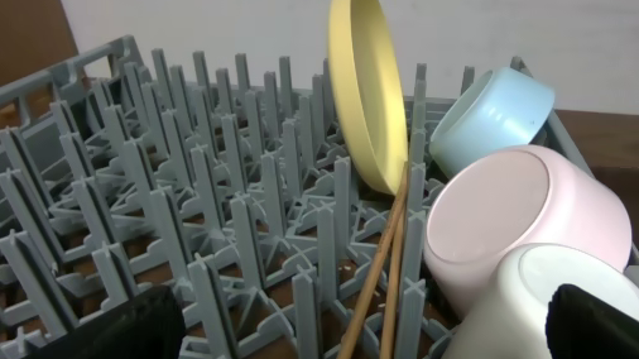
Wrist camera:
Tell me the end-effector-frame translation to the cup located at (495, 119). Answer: 0.103 metres right, 0.033 metres down, 0.220 metres forward.
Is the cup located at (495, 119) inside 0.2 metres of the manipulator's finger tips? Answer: No.
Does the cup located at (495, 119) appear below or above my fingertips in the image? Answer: Above.
